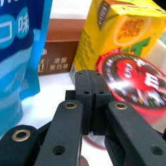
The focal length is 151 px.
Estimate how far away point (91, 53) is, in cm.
14.7
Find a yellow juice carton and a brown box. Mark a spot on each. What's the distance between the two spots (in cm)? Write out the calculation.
Yellow juice carton: pixel (118, 32), depth ≈ 12.4 cm
Brown box: pixel (57, 52), depth ≈ 17.0 cm
Gap in the image plane ≈ 5.7 cm
Depth gap = 17.0 - 12.4 = 4.6 cm
Straight-line distance = sqrt(gap in the image plane^2 + depth gap^2) = sqrt(5.7^2 + 4.6^2) = 7.3 cm
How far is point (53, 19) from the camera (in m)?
0.19
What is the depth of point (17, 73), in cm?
9.9
